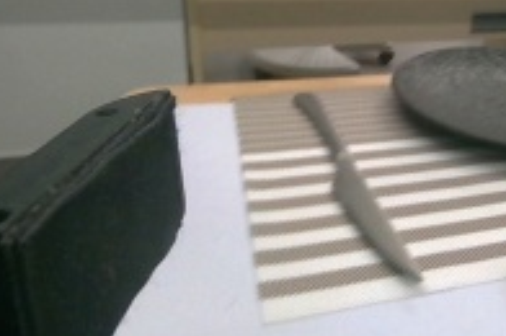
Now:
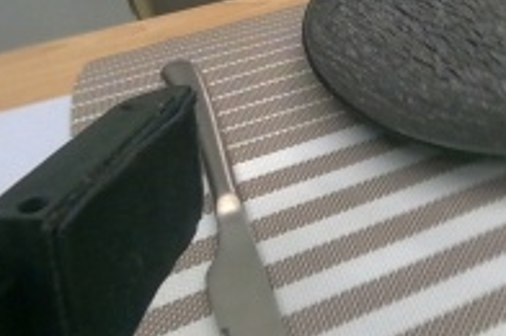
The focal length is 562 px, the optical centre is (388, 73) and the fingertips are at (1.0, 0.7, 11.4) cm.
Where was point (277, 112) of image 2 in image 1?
[372, 126]
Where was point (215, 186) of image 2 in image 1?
[335, 148]
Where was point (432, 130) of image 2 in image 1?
[479, 129]
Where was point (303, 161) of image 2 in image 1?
[388, 148]
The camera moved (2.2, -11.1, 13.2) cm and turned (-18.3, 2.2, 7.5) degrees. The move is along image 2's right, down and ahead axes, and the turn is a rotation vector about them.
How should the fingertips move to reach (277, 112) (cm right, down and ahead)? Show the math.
In image 1: (372, 126)
Lens distortion: small
Corrected for the turn = (372, 126) rotated by (18.3, -2.2, -7.5) degrees = (345, -52)
Parallax in y = -52 - 112 = -164 px
Pixels from centre = -52 - 73 = -125 px
Depth = (focal length × move down - pixels from centre × move ahead) / parallax = (562 × (-11.1) - (-125) × 13.2) / (-164) = (-6238.2 - (-1650)) / (-164) = -4588.2 / (-164) = 28.0 cm
Right of the camera = (x - centre x) × depth / focal length = (277 - 388) × 28.0 / 562 = -5.5 cm
Down from the camera = (y - centre y) × depth / focal length = (112 - 73) × 28.0 / 562 = 1.9 cm
From the fingertips = (right, down, depth) - fingertips = (-5.5, 1.9, 28.0) - (1.0, 0.7, 11.4) = (-6.5, 1.2, 16.6) cm
Between the fingers? no
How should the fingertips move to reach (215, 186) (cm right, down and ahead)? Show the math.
In image 1: (335, 148)
Lens distortion: small
Corrected for the turn = (335, 148) rotated by (18.3, -2.2, -7.5) degrees = (311, -25)
Parallax in y = -25 - 186 = -211 px
Pixels from centre = -25 - 73 = -98 px
Depth = (focal length × move down - pixels from centre × move ahead) / parallax = (562 × (-11.1) - (-98) × 13.2) / (-211) = (-6238.2 - (-1293.6)) / (-211) = -4944.6 / (-211) = 23.4 cm
Right of the camera = (x - centre x) × depth / focal length = (215 - 388) × 23.4 / 562 = -7.2 cm
Down from the camera = (y - centre y) × depth / focal length = (186 - 73) × 23.4 / 562 = 4.7 cm
From the fingertips = (right, down, depth) - fingertips = (-7.2, 4.7, 23.4) - (1.0, 0.7, 11.4) = (-8.2, 4.0, 12.0) cm
Between the fingers? no
